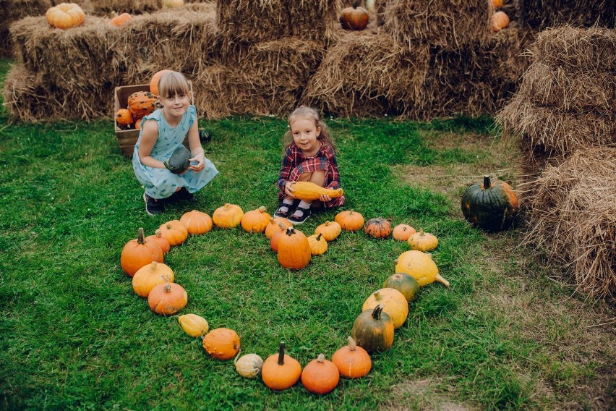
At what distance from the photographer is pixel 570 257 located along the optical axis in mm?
4109

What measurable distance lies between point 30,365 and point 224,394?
1345 mm

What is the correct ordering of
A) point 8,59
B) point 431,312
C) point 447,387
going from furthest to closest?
point 8,59, point 431,312, point 447,387

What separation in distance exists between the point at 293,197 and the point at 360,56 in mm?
3555

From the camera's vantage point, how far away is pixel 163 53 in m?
8.32

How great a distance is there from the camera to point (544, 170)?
4785 millimetres

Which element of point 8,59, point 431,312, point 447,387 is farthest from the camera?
point 8,59

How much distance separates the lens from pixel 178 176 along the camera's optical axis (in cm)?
530

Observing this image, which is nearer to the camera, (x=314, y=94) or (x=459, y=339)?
(x=459, y=339)

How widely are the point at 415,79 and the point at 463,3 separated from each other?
1.26 meters

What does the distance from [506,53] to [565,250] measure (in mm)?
4532

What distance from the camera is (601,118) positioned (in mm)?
4734

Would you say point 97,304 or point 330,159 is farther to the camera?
point 330,159

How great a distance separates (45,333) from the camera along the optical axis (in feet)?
12.0

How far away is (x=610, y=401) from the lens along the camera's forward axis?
3004mm

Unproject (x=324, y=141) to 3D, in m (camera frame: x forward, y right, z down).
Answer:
(5.36, 0.18, -0.67)

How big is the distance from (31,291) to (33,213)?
1.59m

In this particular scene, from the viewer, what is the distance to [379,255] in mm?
4555

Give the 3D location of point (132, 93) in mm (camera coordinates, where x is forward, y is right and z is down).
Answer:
(7309, -2514, -1602)

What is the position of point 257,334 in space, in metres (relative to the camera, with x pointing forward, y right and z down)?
(3.63, -0.36, 0.92)

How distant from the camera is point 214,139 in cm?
740

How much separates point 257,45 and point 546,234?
5355 mm
